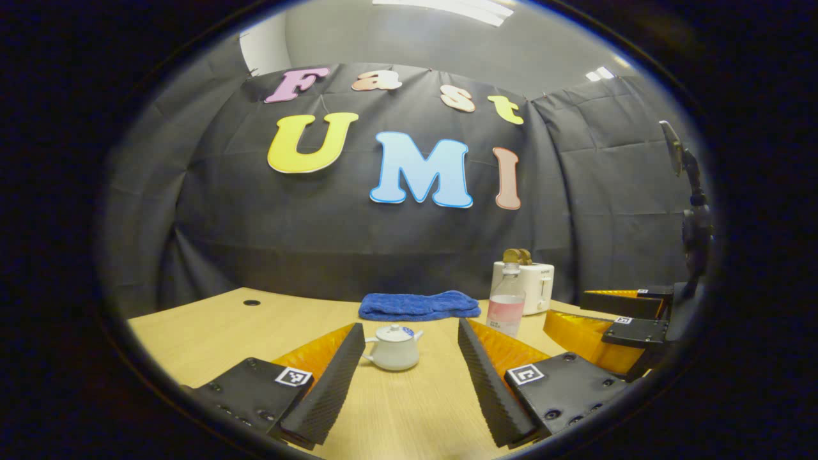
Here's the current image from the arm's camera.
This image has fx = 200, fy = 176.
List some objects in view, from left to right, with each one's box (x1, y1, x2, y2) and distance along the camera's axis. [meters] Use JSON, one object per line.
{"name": "yellow letter U", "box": [268, 112, 359, 173], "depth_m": 0.610}
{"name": "blue towel", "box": [359, 290, 481, 321], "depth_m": 0.525}
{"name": "white teapot", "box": [362, 324, 423, 371], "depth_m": 0.274}
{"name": "blue letter M", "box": [370, 132, 473, 208], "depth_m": 0.742}
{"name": "plastic bottle", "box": [486, 262, 525, 337], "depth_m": 0.290}
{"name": "white toaster", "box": [491, 261, 554, 315], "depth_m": 0.493}

